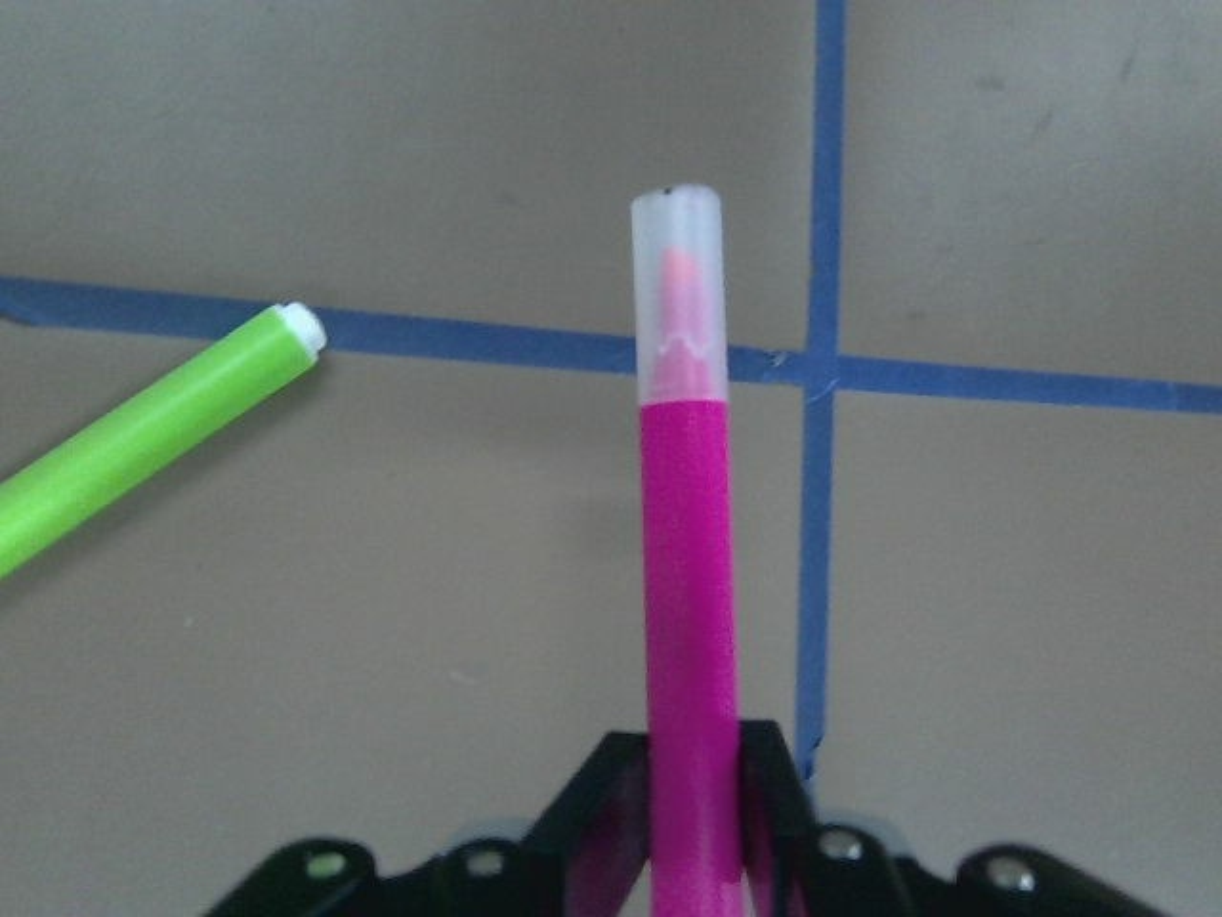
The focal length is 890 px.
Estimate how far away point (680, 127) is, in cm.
24.1
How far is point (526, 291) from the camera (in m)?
0.226
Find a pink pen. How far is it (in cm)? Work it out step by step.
Position in the image: (676, 220)
Edges: (643, 552), (729, 550)
Apparent span = sqrt((729 - 643)^2 + (552 - 550)^2) = 86 px
Physical span ≈ 1.5 cm
Distance from the camera = focal length * physical span / apparent span = 890 * 1.5 / 86 = 15.5 cm
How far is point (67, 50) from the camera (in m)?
0.194
